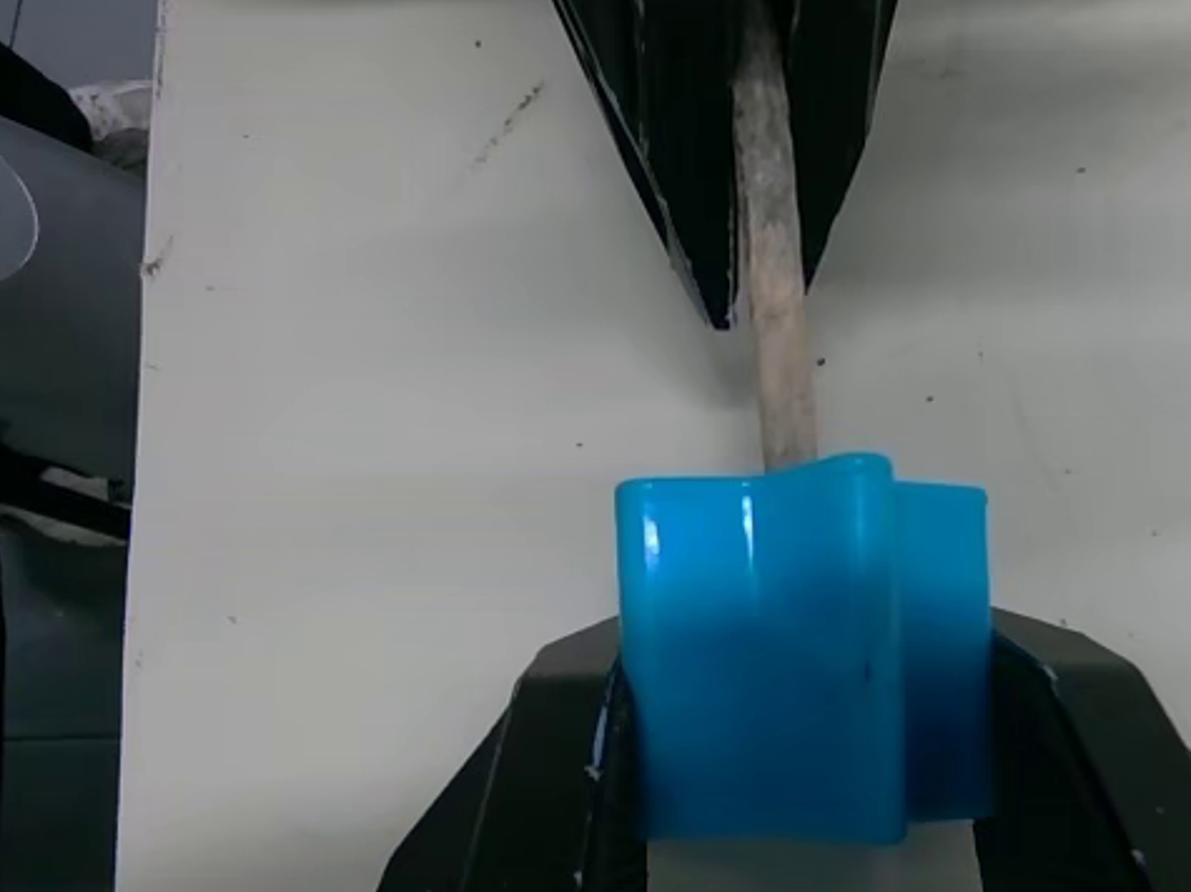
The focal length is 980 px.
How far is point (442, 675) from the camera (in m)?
0.100
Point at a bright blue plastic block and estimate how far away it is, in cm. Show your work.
Position in the image: (801, 602)
Edges: (798, 469), (814, 837)
Apparent size = sqrt((814 - 798)^2 + (837 - 469)^2) = 368 px
Actual size: about 2.9 cm
Depth = focal length * actual size / apparent size = 980 * 2.9 / 368 = 7.7 cm
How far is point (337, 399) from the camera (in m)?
0.108
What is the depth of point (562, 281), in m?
0.114
